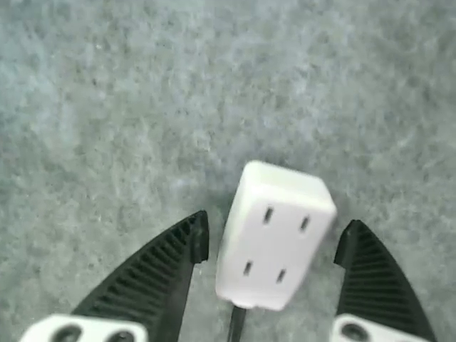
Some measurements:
**In the real world, how long is the white plug located at (x=283, y=211), in millimeters?**
Around 53 mm.

**Could you tell me whether the white plug located at (x=283, y=211) would fit into a gap 60 mm wide?**
Yes.

**What is the depth value of the white plug located at (x=283, y=211), in millimeters?**
Around 101 mm.

